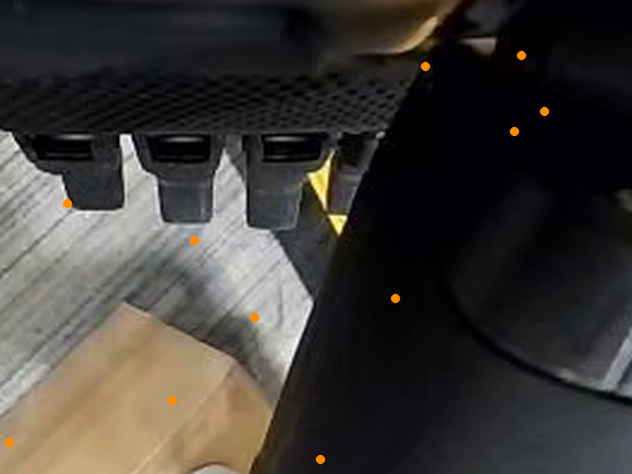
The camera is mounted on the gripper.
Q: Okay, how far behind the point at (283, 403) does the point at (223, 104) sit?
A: 0.022 m
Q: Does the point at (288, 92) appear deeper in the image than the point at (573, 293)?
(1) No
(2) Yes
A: (2) Yes
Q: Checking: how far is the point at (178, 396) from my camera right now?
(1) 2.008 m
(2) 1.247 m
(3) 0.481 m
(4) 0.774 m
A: (3) 0.481 m
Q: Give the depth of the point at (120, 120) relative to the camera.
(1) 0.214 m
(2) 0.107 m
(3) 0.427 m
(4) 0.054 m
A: (2) 0.107 m
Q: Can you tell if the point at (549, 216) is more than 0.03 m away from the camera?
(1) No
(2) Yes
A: (2) Yes
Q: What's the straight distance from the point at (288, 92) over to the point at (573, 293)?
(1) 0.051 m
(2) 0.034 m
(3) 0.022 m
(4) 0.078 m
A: (1) 0.051 m
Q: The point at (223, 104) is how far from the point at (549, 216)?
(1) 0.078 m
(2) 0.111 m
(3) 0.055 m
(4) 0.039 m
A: (3) 0.055 m
